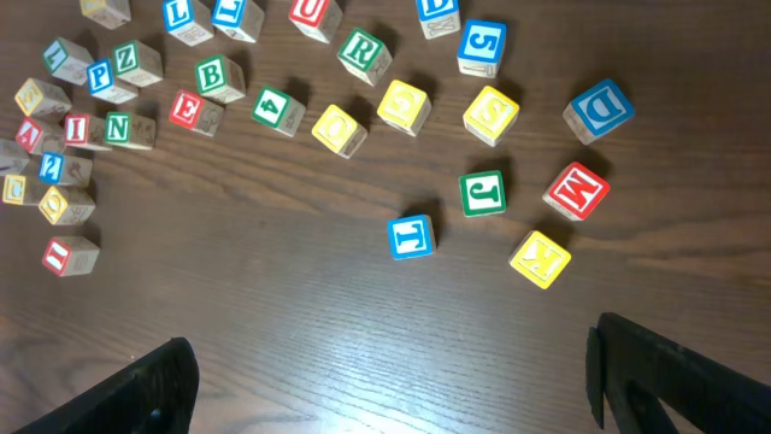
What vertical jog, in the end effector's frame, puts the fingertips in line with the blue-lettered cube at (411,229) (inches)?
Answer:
down by 2.4
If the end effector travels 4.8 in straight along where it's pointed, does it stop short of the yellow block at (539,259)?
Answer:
yep
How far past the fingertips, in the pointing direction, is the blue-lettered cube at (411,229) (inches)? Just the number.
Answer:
7.5
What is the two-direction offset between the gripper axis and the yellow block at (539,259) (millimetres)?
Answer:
right by 108, down by 69
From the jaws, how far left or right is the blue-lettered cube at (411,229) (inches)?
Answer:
right by 0.8
